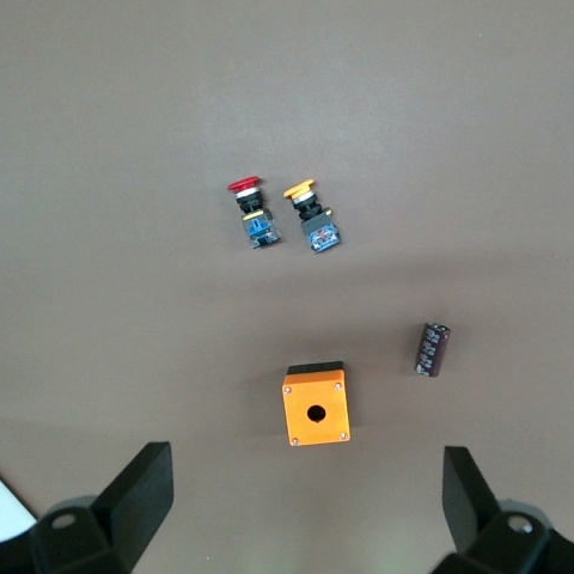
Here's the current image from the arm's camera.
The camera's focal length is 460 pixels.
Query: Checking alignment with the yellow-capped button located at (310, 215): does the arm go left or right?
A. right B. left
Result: B.
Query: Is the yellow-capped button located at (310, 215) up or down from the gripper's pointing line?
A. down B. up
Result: B.
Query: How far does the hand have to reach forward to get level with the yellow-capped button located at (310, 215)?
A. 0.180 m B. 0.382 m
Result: B.
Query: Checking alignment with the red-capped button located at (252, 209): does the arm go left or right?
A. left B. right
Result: A.
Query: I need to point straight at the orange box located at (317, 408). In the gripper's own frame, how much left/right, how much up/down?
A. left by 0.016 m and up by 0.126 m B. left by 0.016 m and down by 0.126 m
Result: B.
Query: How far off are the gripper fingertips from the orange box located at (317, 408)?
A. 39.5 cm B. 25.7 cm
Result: A.
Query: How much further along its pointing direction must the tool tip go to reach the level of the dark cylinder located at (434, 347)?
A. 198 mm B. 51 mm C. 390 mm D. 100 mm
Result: C.
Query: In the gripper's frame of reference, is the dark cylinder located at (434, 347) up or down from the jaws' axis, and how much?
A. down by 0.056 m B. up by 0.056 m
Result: A.
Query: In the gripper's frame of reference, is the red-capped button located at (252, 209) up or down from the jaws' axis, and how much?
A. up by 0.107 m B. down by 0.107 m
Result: A.
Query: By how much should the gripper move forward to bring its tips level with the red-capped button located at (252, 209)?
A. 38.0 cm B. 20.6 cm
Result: A.
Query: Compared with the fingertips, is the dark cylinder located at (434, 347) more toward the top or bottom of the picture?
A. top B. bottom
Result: A.
